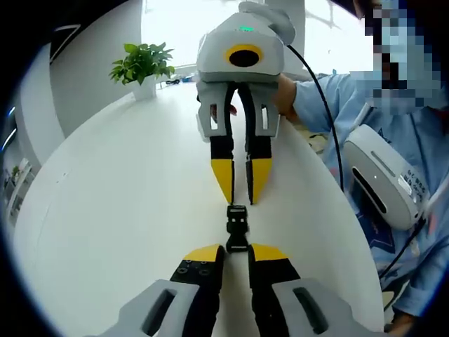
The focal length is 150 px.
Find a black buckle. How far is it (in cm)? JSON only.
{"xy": [237, 213], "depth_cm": 15.3}
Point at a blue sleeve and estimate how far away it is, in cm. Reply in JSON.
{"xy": [339, 87], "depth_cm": 20.3}
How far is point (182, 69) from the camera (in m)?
1.378
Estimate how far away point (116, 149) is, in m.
0.271
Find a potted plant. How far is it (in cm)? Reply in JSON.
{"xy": [144, 63], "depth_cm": 46.5}
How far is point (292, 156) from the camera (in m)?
0.237
